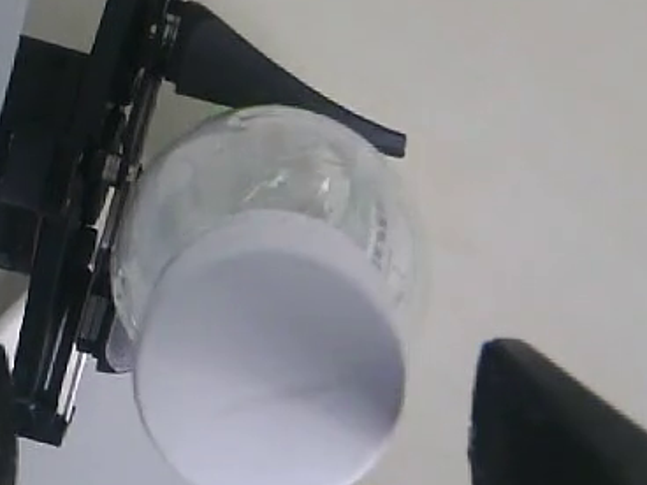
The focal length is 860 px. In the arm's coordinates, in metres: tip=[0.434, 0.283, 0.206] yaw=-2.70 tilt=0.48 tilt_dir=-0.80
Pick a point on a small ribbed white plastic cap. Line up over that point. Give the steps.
Small ribbed white plastic cap: at (268, 366)
Going straight down, the gripper lands at: (248, 404)
Error right in the picture ≈ 0.003 m
Error up in the picture ≈ 0.006 m
Picture right, in the arm's axes = (cos(yaw), sin(yaw)) = (cos(-2.70), sin(-2.70)) = (-0.904, -0.427)
Picture up, in the arm's axes = (-sin(yaw), cos(yaw)) = (0.427, -0.904)
Move = error right * picture right + error up * picture up = 0.003 * (-0.904, -0.427) + 0.006 * (0.427, -0.904) = (0.000, -0.007) m
Goal = tip + move = (0.434, 0.283) + (0.000, -0.007) = (0.434, 0.276) m
Distance to move = sqrt(0.000^2 + (-0.007)^2) = 0.007 m
Already lined up (within 0.02 m)? 0.007 < 0.02, so yes
